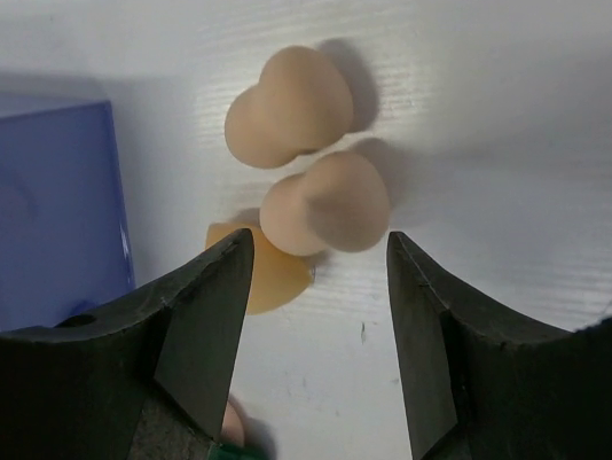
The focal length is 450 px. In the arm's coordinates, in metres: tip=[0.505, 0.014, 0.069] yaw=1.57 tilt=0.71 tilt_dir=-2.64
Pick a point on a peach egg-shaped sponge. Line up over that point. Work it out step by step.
Peach egg-shaped sponge: at (296, 112)
Where the gripper would land: (336, 225)
Offset right in the picture ≈ -0.014 m
Offset up in the picture ≈ 0.041 m
Picture right, in the arm's axes = (cos(yaw), sin(yaw)) = (cos(1.57), sin(1.57)) = (0.001, 1.000)
Picture up, in the arm's axes = (-sin(yaw), cos(yaw)) = (-1.000, 0.001)
Move = offset right × picture right + offset up × picture up = -0.014 × (0.001, 1.000) + 0.041 × (-1.000, 0.001) = (-0.041, -0.014) m
Goal = tip + move = (0.505, 0.014) + (-0.041, -0.014) = (0.464, 0.000) m
Distance to move = √((-0.041)² + (-0.014)²) = 0.043 m
Lined up before the move (within 0.02 m)? 0.043 ≥ 0.02, so no
